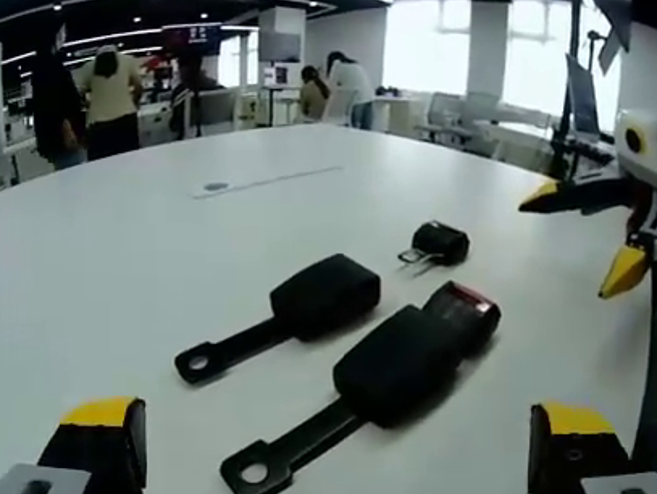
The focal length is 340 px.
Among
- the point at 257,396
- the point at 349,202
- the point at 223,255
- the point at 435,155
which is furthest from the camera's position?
the point at 435,155

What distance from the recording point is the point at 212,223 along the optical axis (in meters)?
0.418

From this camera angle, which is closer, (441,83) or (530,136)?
(530,136)

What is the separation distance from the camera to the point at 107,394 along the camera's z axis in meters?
0.180

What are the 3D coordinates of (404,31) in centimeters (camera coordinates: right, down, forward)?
(118.6, -339.9, 452.5)

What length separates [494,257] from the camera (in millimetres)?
353

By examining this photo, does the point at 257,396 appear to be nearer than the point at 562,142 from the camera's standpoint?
Yes

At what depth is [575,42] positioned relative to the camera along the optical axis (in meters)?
0.648

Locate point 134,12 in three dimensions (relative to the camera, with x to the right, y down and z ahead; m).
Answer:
(-3.422, -4.090, 4.212)

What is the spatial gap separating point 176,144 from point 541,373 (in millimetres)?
1011

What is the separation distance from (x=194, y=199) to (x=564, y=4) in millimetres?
4724

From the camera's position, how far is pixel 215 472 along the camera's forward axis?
146 mm

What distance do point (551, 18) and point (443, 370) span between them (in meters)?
4.744

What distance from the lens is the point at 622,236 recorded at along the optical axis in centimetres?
41.7

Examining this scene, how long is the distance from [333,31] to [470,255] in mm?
6521

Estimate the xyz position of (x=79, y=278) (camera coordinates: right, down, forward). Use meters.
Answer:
(-0.266, 0.035, 0.295)

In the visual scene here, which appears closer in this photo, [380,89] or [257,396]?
[257,396]

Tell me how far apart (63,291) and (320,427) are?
0.291 m

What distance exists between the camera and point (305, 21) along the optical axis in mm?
5498

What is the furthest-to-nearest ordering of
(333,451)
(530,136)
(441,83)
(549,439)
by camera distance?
(441,83) > (530,136) > (333,451) > (549,439)

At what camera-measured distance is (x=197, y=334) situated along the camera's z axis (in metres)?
0.241

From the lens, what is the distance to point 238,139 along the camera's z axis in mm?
934

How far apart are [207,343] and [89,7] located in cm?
615.0
